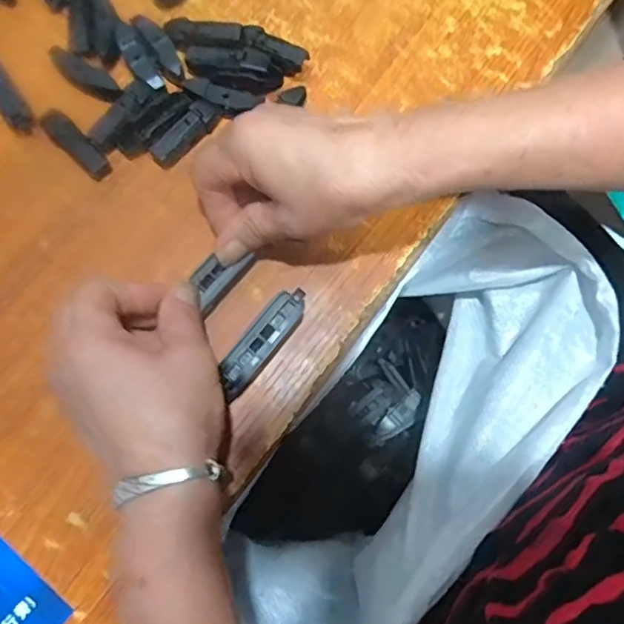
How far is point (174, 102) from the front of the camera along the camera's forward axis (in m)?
0.37

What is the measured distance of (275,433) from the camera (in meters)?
0.34

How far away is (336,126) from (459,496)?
0.22 m

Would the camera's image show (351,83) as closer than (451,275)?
Yes

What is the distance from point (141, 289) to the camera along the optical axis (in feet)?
1.06

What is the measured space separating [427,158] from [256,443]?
0.587 ft

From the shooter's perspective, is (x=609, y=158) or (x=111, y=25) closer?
(x=609, y=158)

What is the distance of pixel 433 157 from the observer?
273 millimetres

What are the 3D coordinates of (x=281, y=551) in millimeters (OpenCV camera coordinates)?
(-23, 183, 450)

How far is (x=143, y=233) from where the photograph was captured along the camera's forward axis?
365mm

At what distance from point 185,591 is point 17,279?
21.4cm

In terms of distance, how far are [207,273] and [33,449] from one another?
0.14 m

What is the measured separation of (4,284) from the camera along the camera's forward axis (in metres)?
0.35

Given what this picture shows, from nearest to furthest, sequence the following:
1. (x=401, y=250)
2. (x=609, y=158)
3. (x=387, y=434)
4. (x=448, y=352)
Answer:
1. (x=609, y=158)
2. (x=401, y=250)
3. (x=448, y=352)
4. (x=387, y=434)

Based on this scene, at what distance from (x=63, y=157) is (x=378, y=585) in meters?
0.33

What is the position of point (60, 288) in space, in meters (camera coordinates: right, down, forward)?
(-0.150, -0.014, 0.350)

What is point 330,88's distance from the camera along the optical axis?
1.258 feet

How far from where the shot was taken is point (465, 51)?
15.23 inches

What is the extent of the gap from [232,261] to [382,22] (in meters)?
0.20

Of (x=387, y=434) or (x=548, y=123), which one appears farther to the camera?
(x=387, y=434)

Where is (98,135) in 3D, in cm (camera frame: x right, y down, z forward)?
(-13.2, -10.9, 36.6)

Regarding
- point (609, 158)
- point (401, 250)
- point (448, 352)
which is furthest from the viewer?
point (448, 352)

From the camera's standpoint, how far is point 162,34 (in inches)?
14.77
